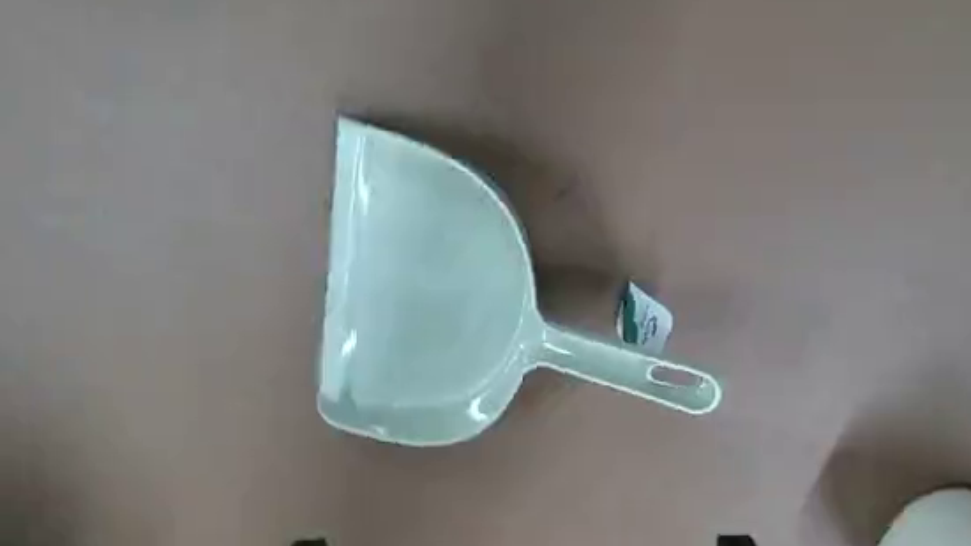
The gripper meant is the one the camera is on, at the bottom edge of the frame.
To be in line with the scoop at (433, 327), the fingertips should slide 9.5 cm left.
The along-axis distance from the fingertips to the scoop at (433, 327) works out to 36.9 cm.
